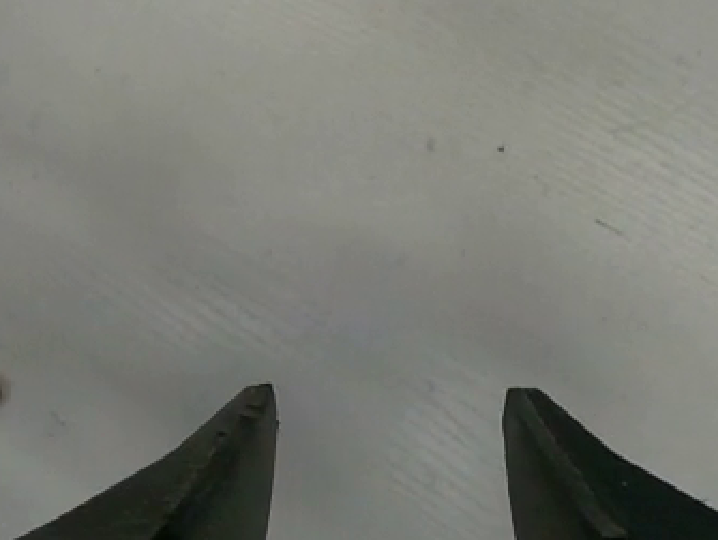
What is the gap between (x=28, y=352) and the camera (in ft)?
1.027

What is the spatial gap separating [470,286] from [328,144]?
6.7cm

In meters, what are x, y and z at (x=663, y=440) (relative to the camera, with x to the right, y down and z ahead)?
(0.096, 0.054, 0.261)

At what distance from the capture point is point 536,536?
11.4cm

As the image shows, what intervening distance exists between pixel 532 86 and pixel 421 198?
0.165 ft

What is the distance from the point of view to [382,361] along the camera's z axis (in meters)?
0.282

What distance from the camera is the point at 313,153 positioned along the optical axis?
0.284 metres

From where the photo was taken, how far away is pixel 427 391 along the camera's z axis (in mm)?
278

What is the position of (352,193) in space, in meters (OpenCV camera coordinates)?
(-0.002, -0.025, 0.282)

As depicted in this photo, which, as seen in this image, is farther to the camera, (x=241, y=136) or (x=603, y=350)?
(x=241, y=136)

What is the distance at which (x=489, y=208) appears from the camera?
10.67 inches

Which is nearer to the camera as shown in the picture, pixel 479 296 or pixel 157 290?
pixel 479 296

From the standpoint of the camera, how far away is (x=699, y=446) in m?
0.259

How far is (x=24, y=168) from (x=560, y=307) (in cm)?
19.6

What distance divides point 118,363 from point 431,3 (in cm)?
16.5

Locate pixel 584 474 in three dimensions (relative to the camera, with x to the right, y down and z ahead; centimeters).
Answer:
(2.7, 2.5, 10.0)

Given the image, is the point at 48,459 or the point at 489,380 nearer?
the point at 489,380

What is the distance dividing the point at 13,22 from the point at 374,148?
0.465 ft

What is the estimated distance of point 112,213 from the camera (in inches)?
11.91

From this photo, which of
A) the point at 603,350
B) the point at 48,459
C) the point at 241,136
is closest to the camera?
the point at 603,350

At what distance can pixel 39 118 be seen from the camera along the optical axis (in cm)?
30.8

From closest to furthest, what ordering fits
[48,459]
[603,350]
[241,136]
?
[603,350]
[241,136]
[48,459]

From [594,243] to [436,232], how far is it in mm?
51
